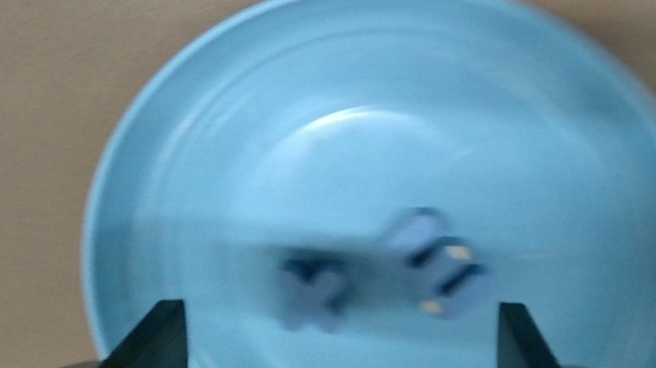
How do I reposition the tool tip sideways and up or down so it's aimed at the blue plate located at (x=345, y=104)? Reply in plain English.
Answer:
0.0 cm right and 6.9 cm up to line up with the blue plate.
